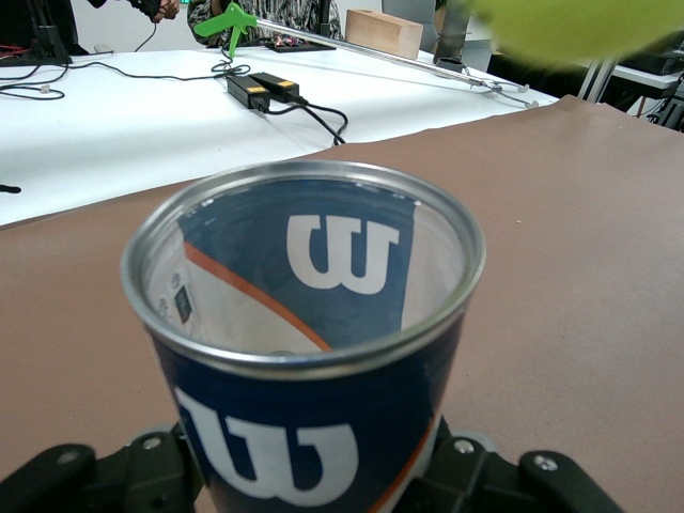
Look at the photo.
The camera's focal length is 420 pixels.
The Euclidean distance from the gripper fingertips to the cylindrical can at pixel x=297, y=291 is 5.4 centimeters.
For the fingertips to be even with the ball, the arm must advance 1.9 centimeters.
The up/down offset of the ball from the tool axis, in the gripper's frame, is 15.5 centimeters up.
The ball lies to the gripper's right.
